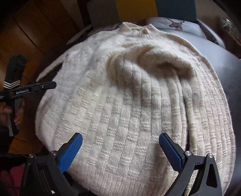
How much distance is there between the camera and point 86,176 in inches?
4.57

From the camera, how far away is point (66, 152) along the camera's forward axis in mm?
69

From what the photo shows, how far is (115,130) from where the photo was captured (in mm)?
140

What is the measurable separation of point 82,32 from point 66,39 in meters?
0.551

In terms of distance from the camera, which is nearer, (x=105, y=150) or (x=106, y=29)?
(x=105, y=150)

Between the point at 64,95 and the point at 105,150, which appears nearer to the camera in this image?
the point at 105,150

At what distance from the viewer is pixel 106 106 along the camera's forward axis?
0.534 feet

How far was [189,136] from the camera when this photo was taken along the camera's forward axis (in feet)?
0.343

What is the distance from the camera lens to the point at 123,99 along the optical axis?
0.160 meters

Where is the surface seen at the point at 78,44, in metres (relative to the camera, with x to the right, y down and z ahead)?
(-0.202, -0.301, 0.352)

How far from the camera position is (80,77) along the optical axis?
220 millimetres

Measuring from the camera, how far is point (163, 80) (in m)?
0.153

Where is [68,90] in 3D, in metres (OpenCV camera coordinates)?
(-0.135, -0.040, 0.216)

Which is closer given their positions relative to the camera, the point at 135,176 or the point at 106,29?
the point at 135,176

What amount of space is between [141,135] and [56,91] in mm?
268

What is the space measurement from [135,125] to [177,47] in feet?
0.787

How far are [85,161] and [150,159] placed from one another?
105 mm
